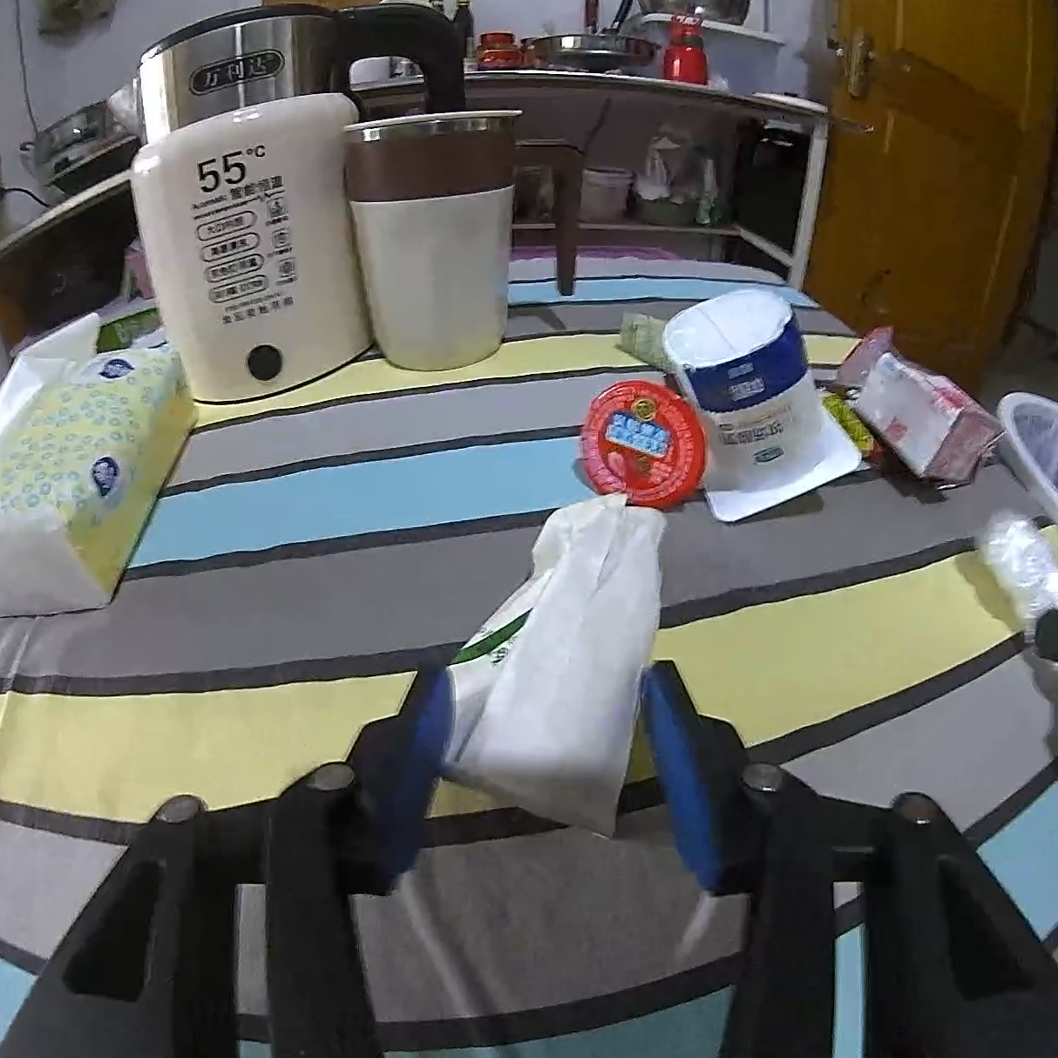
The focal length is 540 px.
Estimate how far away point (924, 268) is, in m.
1.00
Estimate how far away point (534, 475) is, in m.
0.21
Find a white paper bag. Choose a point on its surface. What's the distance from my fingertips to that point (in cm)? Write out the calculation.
Where the fingertips would meet: pixel (549, 674), depth ≈ 13.1 cm
White paper bag: pixel (549, 674), depth ≈ 10.9 cm
Forward = object depth - fingertip depth = 10.9 - 13.1 = -2.2 cm
Right of the fingertips ≈ 0.0 cm
Down from the fingertips ≈ -0.6 cm
Straight-line distance = √(forward² + right² + down²) = √((-2.2)² + 0.0² + (-0.6)²) = 2.3 cm
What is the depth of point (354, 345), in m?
0.28
